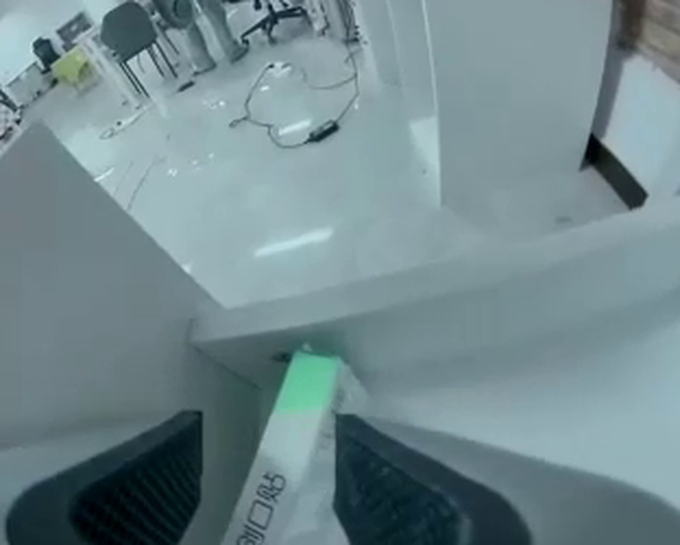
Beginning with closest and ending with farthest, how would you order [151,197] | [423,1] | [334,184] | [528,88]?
[423,1] < [528,88] < [334,184] < [151,197]

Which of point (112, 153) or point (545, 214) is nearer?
point (545, 214)

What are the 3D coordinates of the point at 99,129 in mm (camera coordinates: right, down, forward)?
(-2076, -1267, 2243)

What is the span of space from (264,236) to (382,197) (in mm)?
429

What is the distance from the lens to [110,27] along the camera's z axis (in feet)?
5.746

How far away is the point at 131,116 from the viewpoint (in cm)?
217.0

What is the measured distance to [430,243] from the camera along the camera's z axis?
3.146 ft

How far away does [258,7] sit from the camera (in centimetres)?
237.6

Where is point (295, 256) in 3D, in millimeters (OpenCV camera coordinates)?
(-142, -52, 1057)

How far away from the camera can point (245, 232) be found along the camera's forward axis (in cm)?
117.1

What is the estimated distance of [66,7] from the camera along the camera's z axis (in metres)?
3.548

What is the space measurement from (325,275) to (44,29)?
7.290m

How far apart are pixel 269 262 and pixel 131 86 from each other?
99.95 inches

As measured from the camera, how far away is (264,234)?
45.06 inches

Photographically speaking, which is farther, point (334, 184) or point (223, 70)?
point (223, 70)

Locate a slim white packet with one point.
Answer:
(271, 502)

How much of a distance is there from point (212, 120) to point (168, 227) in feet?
2.770

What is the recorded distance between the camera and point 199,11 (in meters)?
1.877
